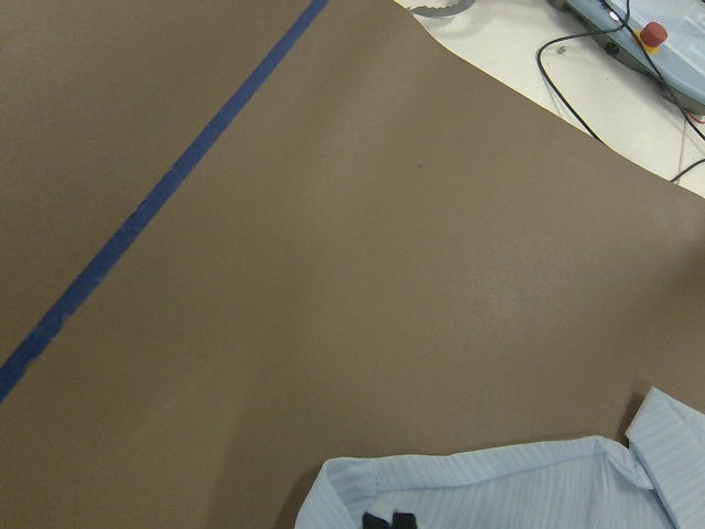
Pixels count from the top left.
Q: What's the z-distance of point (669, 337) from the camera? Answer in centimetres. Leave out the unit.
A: 34.5
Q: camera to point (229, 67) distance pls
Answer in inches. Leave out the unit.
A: 12.9
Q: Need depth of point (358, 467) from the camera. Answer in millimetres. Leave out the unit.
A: 249
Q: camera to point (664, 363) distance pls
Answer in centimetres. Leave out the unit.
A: 33.4
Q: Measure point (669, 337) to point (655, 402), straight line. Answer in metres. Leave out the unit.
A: 0.056
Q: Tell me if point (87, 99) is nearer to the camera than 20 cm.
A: No
